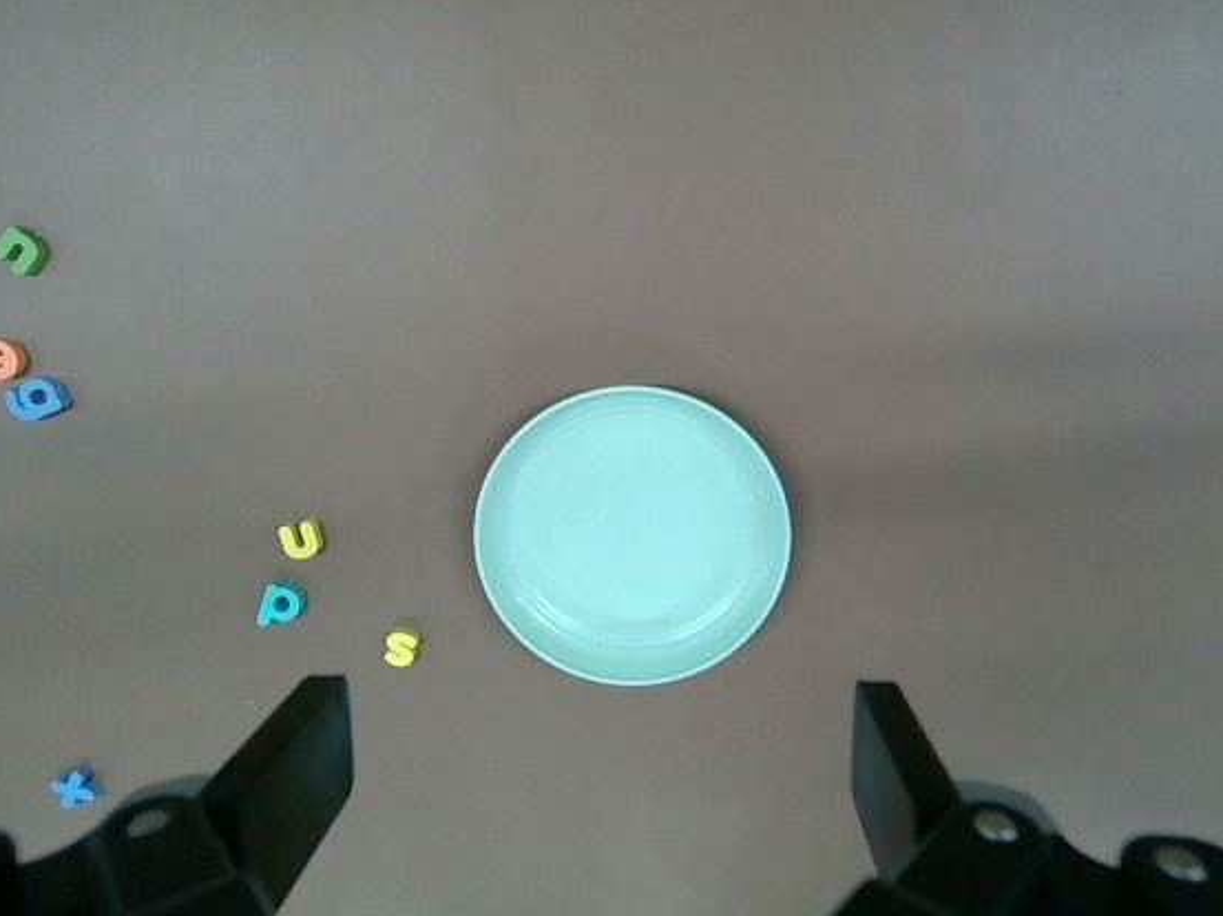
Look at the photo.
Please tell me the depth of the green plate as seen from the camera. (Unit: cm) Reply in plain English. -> That's 55.5 cm.
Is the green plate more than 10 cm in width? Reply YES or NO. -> YES
